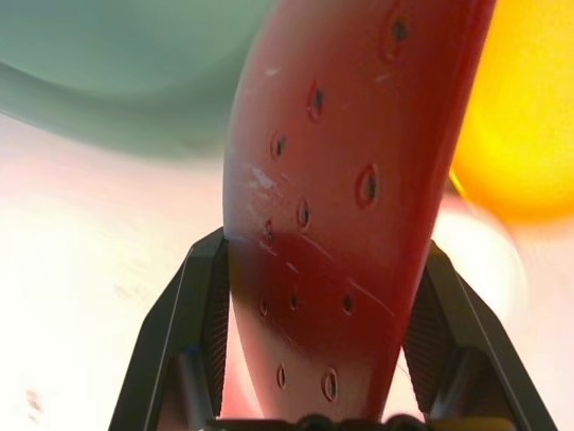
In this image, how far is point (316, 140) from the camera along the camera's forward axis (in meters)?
0.08

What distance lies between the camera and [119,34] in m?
0.16

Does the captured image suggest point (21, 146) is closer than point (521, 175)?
Yes

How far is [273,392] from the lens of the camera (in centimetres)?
11.3

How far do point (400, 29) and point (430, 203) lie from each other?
0.088 feet

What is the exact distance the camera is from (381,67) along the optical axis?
6.7 centimetres

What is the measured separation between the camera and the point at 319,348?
9.1 cm

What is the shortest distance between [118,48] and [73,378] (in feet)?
0.55

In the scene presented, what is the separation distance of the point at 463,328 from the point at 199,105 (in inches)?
5.33

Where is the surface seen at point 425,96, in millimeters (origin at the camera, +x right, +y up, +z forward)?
(20, 17, 61)

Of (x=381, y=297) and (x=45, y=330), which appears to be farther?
(x=45, y=330)

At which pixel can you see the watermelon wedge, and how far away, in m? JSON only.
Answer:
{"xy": [351, 162], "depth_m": 0.075}

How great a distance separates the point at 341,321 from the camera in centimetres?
8.4

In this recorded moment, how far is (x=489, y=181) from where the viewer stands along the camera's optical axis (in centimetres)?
21.9

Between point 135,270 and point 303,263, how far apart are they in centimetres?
13.4

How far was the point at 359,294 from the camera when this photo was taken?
7.8 cm

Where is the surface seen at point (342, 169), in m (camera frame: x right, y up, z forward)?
(0.010, 0.008, 0.077)
